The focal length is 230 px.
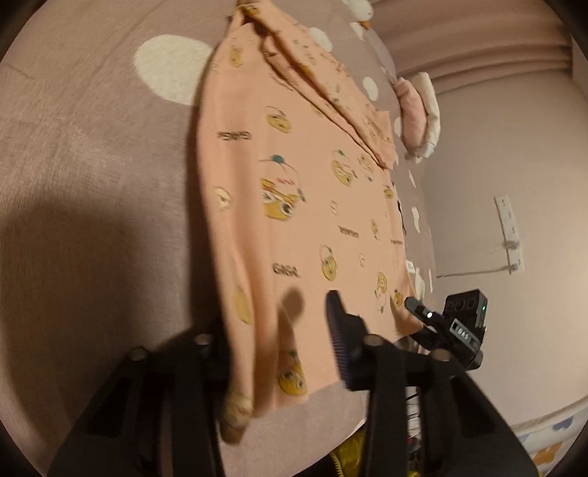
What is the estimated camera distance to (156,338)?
0.081m

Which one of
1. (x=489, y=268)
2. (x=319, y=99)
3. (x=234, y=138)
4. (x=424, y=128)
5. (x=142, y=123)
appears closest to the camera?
(x=142, y=123)

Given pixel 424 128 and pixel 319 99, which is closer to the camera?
pixel 319 99

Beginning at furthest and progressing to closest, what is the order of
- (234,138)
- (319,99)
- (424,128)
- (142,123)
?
(424,128) > (319,99) > (234,138) > (142,123)

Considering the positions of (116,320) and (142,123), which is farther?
(142,123)

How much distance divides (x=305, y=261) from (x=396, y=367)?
4.25 inches

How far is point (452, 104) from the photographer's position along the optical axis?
113.5 cm

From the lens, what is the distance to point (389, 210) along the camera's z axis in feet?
1.153

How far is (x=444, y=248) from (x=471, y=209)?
274 millimetres

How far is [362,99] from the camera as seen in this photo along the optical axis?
1.337 feet

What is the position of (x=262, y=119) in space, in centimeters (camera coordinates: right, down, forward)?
(-2.4, -9.0, 15.6)

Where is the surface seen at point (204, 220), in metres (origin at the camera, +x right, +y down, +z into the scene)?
(-0.046, -0.009, 0.113)

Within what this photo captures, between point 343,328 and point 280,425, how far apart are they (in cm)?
9.6

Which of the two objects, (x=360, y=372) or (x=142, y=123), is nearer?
(x=360, y=372)

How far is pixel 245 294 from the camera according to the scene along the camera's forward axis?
0.099 m

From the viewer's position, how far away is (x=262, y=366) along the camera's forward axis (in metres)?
0.099

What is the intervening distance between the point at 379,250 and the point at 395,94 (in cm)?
57.1

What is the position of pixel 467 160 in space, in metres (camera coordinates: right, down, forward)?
(1.045, -0.472, 1.038)

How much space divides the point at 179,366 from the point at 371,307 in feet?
0.718

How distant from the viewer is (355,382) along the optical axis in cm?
6.7

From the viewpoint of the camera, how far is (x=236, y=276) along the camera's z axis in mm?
99

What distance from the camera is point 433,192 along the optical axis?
116.4cm

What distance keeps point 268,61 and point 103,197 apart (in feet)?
0.658
